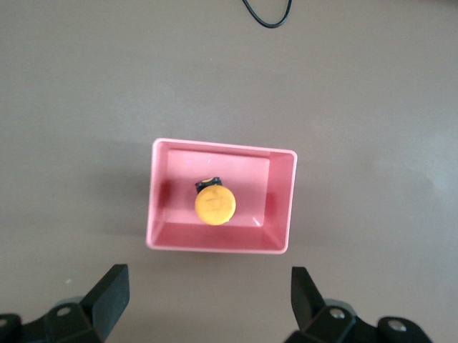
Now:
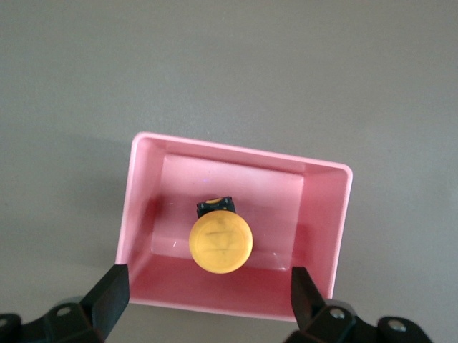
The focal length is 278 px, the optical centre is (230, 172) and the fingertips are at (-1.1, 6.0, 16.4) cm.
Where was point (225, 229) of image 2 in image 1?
[217, 196]
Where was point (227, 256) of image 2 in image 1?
[219, 213]
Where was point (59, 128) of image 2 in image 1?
[87, 136]
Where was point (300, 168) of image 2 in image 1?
[266, 153]
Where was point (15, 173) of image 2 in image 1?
[57, 171]
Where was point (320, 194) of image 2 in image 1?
[280, 170]
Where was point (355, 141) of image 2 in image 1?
[304, 131]
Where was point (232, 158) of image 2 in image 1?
[217, 150]
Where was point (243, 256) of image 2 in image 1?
[230, 213]
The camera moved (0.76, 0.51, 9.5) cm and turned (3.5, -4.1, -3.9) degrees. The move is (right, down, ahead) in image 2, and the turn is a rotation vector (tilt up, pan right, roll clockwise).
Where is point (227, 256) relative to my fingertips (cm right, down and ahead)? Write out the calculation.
Match in image 1: (219, 213)
Lens distortion: small
Corrected for the turn = (219, 213) rotated by (-3.5, 4.1, 3.9) degrees = (236, 230)
Disparity in y = 230 − 256 = -26 px
Pixels from centre = 230 − 172 = 58 px
Depth = (focal length × move down − pixels from centre × move ahead) ÷ disparity = (278 × 0.51 − 58 × 9.5) ÷ (-26) = (141.78 − 551) ÷ (-26) = -409.22 ÷ (-26) = 15.7 cm
Right of the camera = (x − centre x) × depth ÷ focal length = (227 − 230) × 15.7 ÷ 278 = -0.2 cm
Down from the camera = (y − centre y) × depth ÷ focal length = (256 − 172) × 15.7 ÷ 278 = 4.7 cm
Offset = (right, down, depth) − fingertips = (-0.2, 4.7, 15.7) − (-1.1, 6.0, 16.4) = (0.9, -1.3, -0.7) cm
If I closed now, would that point be between the fingertips? maybe
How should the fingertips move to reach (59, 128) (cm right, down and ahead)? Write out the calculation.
Match in image 1: (87, 136)
Lens distortion: small
Corrected for the turn = (87, 136) rotated by (-3.5, 4.1, 3.9) degrees = (114, 145)
Disparity in x = 114 − 59 = 55 px
Pixels from centre = 114 − 230 = -116 px
Depth = (focal length × move right − pixels from centre × move ahead) ÷ disparity = (278 × 0.76 − (-116) × 9.5) ÷ 55 = (211.28 − (-1102)) ÷ 55 = 1313.28 ÷ 55 = 23.9 cm
Right of the camera ≈ -15.0 cm
Down from the camera ≈ -3.8 cm
Offset = (right, down, depth) − fingertips = (-15.0, -3.8, 23.9) − (-1.1, 6.0, 16.4) = (-13.9, -9.8, 7.5) cm
If I closed now, would that point be between the fingertips? no
